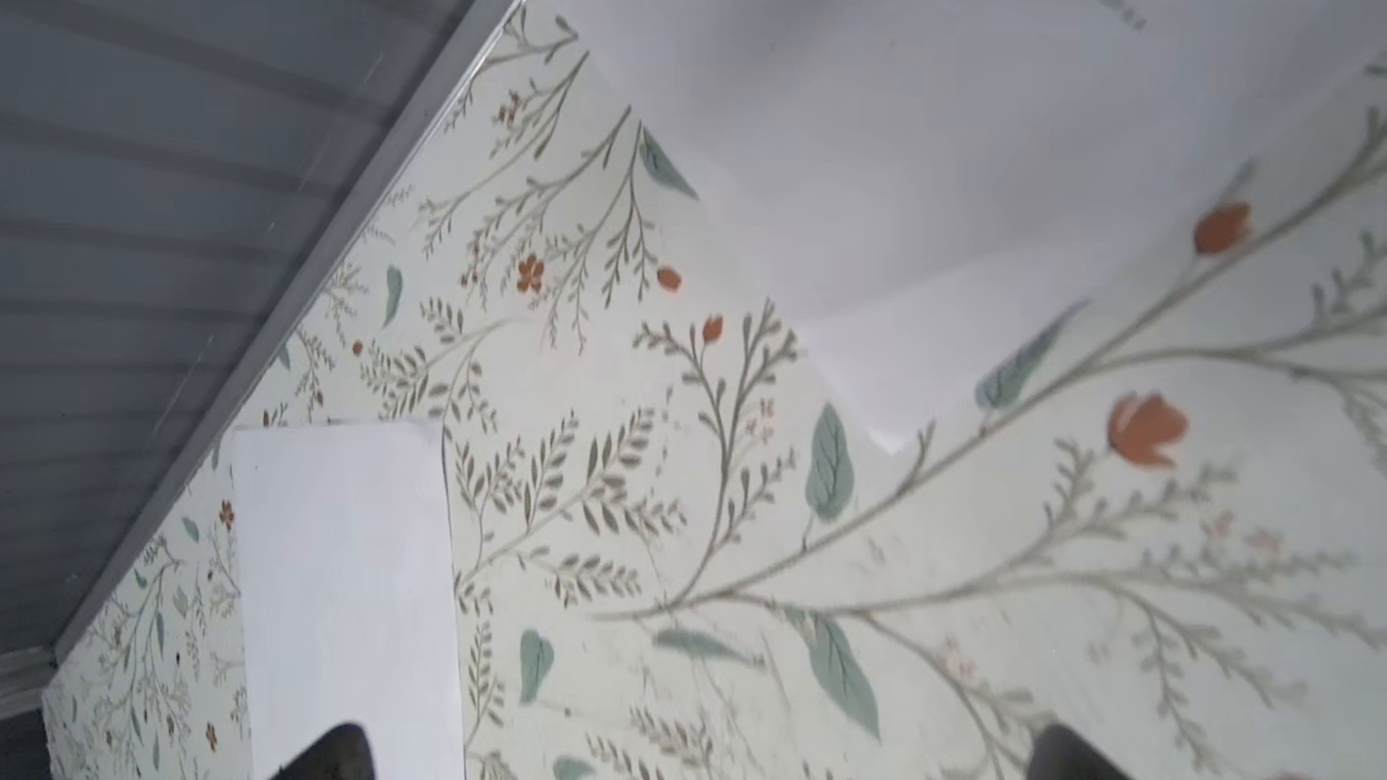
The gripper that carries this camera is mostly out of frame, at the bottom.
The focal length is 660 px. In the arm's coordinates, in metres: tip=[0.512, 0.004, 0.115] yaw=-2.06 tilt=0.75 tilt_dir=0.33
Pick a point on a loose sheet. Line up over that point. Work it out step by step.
Loose sheet: pixel (347, 577)
Spot straight below the gripper: (904, 592)
Offset right in the image ≈ -0.283 m
Offset up in the image ≈ -0.035 m (measured parallel to the ground, though from here the point appears above the landing spot)
Image right, in the arm's axes = (cos(yaw), sin(yaw)) = (cos(-2.06), sin(-2.06)) = (-0.470, -0.883)
Image up, in the arm's axes = (-sin(yaw), cos(yaw)) = (0.883, -0.470)
Move = offset right * image right + offset up * image up = -0.283 * (-0.470, -0.883) + (-0.035) * (0.883, -0.470) = (0.102, 0.266) m
Target = tip + move = (0.512, 0.004) + (0.102, 0.266) = (0.614, 0.270) m
Distance to move = sqrt(0.102^2 + 0.266^2) = 0.285 m
Lined up to begin with (within 0.02 m)? 0.285 >= 0.02, so no
